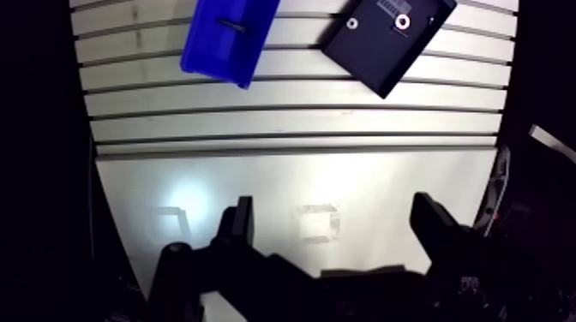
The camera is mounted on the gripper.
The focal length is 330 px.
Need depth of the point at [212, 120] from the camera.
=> 53.8 cm
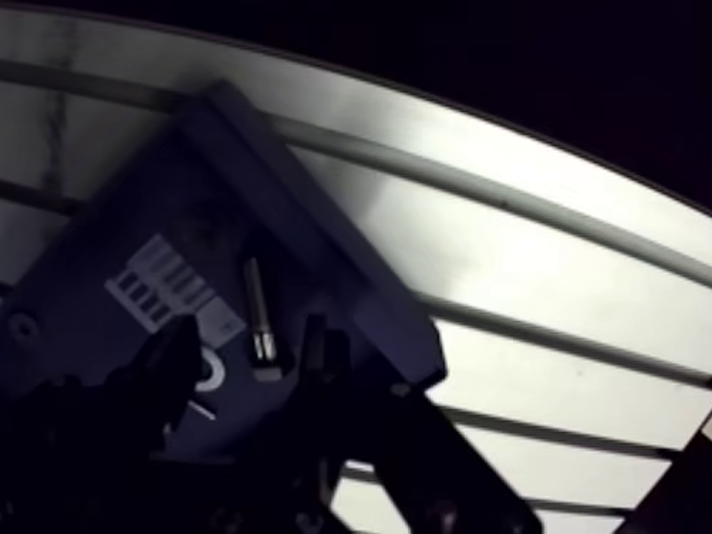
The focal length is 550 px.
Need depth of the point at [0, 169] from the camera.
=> 18.5 cm
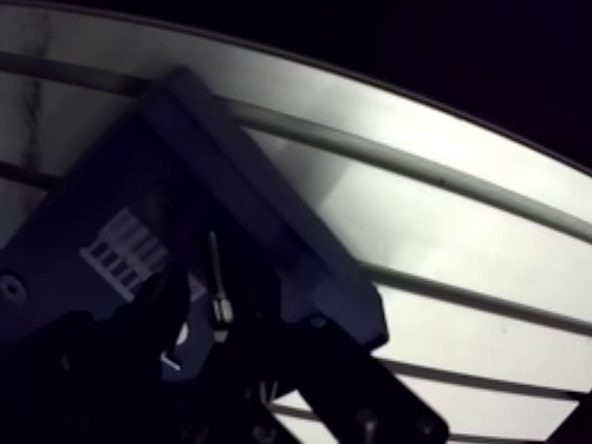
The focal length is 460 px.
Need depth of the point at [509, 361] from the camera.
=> 21.5 cm
